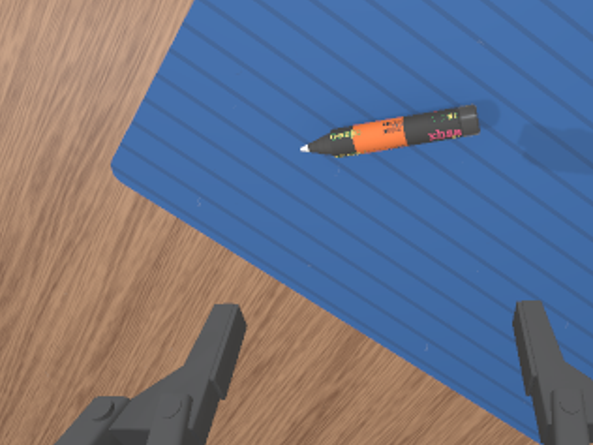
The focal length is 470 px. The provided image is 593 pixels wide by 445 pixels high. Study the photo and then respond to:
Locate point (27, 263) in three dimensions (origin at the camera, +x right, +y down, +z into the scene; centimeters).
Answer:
(-15.3, 1.9, 34.1)

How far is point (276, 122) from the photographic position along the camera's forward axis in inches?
9.62

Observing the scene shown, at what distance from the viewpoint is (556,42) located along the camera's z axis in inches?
7.12

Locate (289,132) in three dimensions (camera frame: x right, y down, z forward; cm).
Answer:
(-0.2, -4.7, 24.5)

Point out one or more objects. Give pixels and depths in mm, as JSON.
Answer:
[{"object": "marker", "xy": [398, 132], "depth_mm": 212}]

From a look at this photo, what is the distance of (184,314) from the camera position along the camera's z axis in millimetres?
326

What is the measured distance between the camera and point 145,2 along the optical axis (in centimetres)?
23.5

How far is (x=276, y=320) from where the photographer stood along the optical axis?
1.011 feet

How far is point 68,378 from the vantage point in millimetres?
382

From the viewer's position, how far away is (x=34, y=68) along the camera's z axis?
0.272m

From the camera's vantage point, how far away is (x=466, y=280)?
256mm
